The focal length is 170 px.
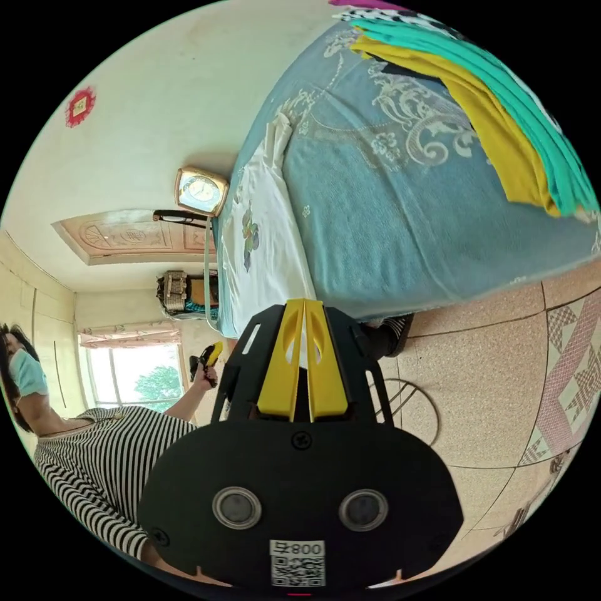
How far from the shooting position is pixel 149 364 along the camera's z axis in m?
2.201

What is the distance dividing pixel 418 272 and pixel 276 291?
288mm

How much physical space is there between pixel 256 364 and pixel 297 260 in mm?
249

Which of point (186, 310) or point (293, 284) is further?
point (186, 310)

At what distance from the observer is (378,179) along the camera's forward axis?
15.9 cm

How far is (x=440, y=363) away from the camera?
1.712 feet

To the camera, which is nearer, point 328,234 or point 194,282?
point 328,234

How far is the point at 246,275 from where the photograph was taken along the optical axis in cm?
56.6

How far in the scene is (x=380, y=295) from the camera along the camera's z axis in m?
0.197

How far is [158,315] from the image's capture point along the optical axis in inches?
92.59

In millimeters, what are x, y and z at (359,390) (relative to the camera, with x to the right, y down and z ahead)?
(23, 34, 64)

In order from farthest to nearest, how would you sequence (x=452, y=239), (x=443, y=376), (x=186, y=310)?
(x=186, y=310), (x=443, y=376), (x=452, y=239)

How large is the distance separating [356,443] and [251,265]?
1.756 ft

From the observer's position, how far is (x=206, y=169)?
2.546ft

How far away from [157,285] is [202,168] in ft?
7.904

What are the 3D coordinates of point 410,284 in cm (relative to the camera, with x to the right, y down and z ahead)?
(11.2, -2.3, 16.1)

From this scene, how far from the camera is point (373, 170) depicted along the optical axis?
6.41 inches

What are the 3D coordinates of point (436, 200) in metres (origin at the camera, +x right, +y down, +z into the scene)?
(0.119, -0.095, 0.112)

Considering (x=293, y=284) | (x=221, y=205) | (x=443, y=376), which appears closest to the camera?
(x=293, y=284)

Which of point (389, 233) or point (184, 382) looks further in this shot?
point (184, 382)

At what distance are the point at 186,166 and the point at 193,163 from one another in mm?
51

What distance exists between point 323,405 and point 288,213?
339mm

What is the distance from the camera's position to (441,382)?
1.678 ft
